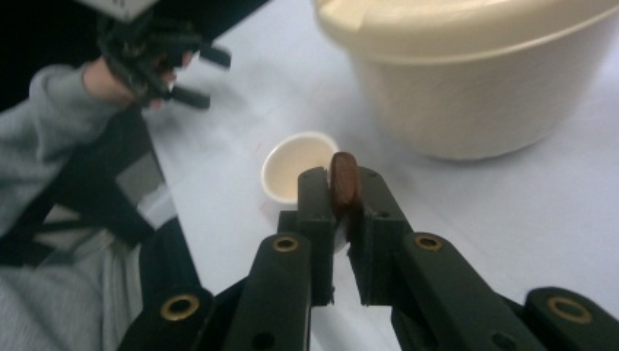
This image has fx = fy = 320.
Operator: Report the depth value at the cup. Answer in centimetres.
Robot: 27 cm
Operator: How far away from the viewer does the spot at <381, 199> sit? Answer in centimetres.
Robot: 9 cm
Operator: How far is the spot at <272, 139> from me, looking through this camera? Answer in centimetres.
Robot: 37 cm
